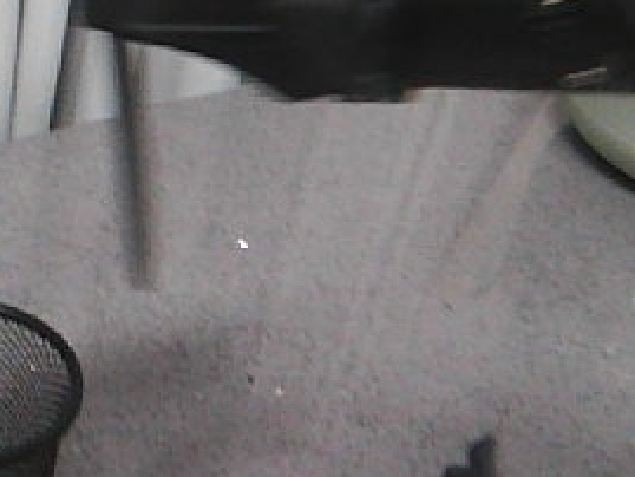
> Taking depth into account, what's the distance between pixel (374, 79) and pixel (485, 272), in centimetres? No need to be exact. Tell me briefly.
The segment joining pixel (374, 79) and pixel (485, 272) has a length of 46 centimetres.
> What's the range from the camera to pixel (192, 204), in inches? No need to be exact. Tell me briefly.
The z-distance from the camera to pixel (192, 204) is 28 inches.
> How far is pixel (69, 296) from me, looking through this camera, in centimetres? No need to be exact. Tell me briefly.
Looking through the camera, pixel (69, 296) is about 60 centimetres away.
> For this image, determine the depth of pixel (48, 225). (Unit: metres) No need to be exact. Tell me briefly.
The estimated depth of pixel (48, 225) from the camera is 0.65 metres.
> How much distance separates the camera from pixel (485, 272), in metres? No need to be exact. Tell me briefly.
Along the camera's viewing axis, pixel (485, 272) is 0.73 metres out.
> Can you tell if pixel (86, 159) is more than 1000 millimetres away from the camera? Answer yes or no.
No
